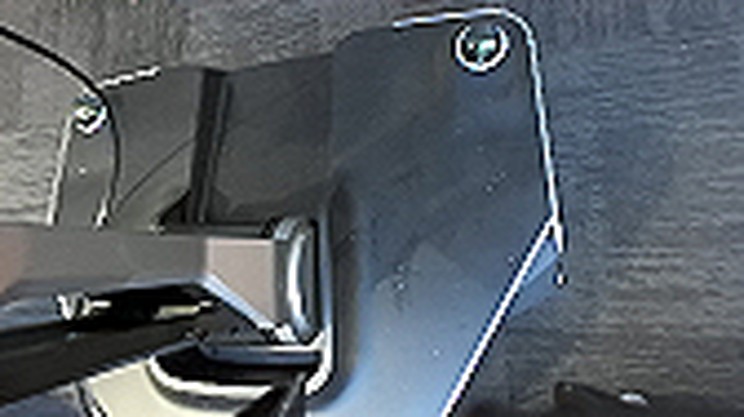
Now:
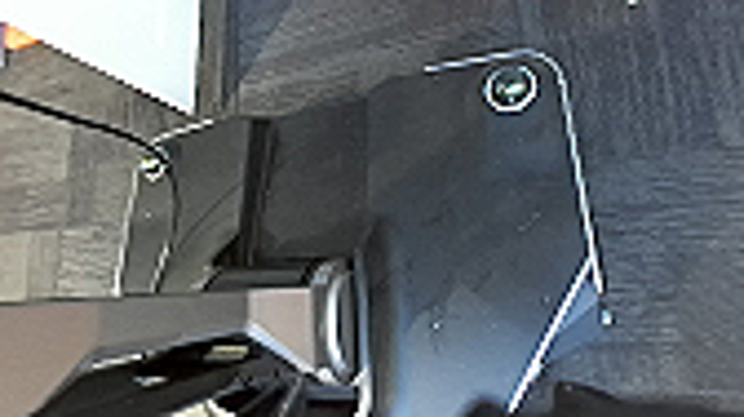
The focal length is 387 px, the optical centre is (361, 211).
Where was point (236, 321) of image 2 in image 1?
[190, 270]
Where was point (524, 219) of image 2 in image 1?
[491, 179]
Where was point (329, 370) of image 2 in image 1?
[290, 327]
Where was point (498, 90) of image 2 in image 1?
[467, 49]
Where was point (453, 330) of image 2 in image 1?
[418, 289]
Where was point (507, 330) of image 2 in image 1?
[470, 288]
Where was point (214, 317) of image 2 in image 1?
[166, 264]
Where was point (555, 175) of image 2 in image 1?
[522, 135]
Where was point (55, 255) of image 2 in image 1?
out of view
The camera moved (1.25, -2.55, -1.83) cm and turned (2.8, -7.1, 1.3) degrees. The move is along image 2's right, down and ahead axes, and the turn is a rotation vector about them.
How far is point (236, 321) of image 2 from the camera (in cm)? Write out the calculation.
In image 1: (190, 270)
Lens distortion: small
Corrected for the turn = (190, 270) rotated by (-2.8, 7.1, -1.3) degrees = (245, 290)
Shift in y = 290 − 321 = -31 px
Pixels from centre = 290 − 211 = 79 px
Depth = (focal length × move down − pixels from centre × move ahead) / shift = (387 × (-2.55) − 79 × (-1.83)) / (-31) = (-986.85 − (-144.57)) / (-31) = -842.28 / (-31) = 27.2 cm
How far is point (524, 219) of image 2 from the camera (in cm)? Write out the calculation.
In image 1: (491, 179)
Lens distortion: small
Corrected for the turn = (491, 179) rotated by (-2.8, 7.1, -1.3) degrees = (546, 193)
Shift in y = 193 − 219 = -26 px
Pixels from centre = 193 − 211 = -18 px
Depth = (focal length × move down − pixels from centre × move ahead) / shift = (387 × (-2.55) − (-18) × (-1.83)) / (-26) = (-986.85 − 32.94) / (-26) = -1019.79 / (-26) = 39.2 cm
